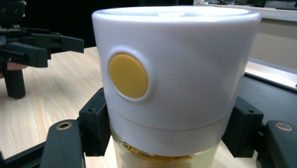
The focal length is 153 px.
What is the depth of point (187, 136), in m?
0.062
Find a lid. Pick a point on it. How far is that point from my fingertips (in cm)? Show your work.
Where the fingertips would meet: pixel (160, 93), depth ≈ 11.2 cm
Lid: pixel (175, 70), depth ≈ 4.9 cm
Ahead = object depth - fingertip depth = 4.9 - 11.2 = -6.3 cm
Right of the fingertips ≈ 0.0 cm
Down from the fingertips ≈ -1.1 cm
Distance = sqrt(ahead^2 + right^2 + down^2) = sqrt((-6.3)^2 + 0.0^2 + (-1.1)^2) = 6.4 cm
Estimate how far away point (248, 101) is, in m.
0.300
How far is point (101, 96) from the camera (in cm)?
8.8
